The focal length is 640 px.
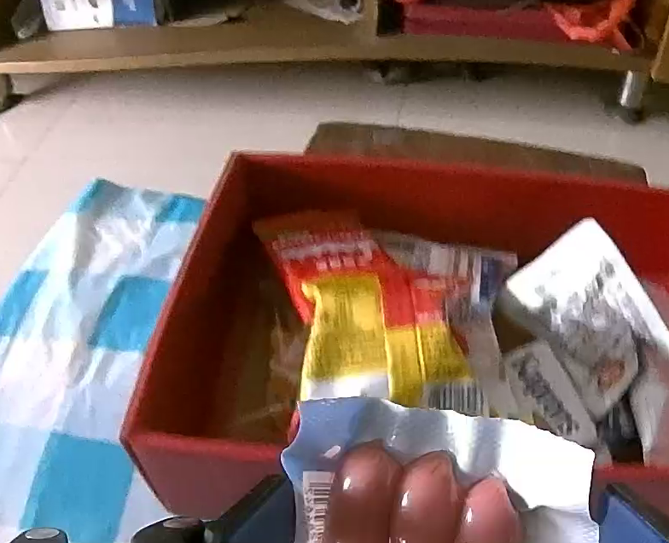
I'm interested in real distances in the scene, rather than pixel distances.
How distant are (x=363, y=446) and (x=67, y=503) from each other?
0.196 meters

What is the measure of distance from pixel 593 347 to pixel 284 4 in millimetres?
879

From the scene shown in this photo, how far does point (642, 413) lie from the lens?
0.810 ft

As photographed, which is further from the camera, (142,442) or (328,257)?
(328,257)

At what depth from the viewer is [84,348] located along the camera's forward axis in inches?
13.51

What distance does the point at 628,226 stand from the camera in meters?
0.344

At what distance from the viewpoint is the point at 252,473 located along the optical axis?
22.6 centimetres

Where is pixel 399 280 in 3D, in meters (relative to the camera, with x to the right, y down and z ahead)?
(0.026, 0.004, 0.253)

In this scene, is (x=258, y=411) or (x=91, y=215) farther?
(x=91, y=215)

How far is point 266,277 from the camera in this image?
36.0 centimetres

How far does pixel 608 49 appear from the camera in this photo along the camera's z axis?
824 mm

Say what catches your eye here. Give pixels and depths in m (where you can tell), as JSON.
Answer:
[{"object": "cloth", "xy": [26, 384], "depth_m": 0.327}, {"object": "red box", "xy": [240, 472]}]

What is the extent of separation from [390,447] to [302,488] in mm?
25

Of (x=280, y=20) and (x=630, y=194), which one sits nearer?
(x=630, y=194)

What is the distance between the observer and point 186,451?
0.725 ft

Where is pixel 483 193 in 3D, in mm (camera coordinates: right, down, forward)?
(81, -44, 346)

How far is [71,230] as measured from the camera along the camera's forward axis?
41.8 centimetres

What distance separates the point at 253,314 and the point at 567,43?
2.311 feet
